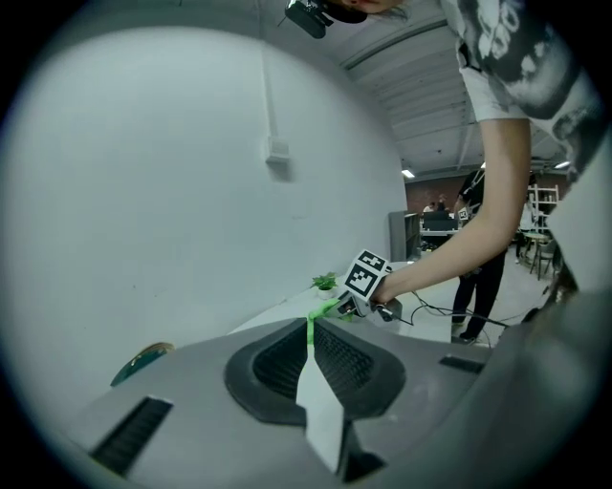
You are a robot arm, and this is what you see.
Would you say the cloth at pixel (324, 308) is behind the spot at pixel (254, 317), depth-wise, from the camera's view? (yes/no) No.
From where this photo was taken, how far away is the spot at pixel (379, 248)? 111.8 cm.
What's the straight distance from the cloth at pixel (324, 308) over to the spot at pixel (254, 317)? 27.2 cm.
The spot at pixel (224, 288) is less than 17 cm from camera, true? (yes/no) No.
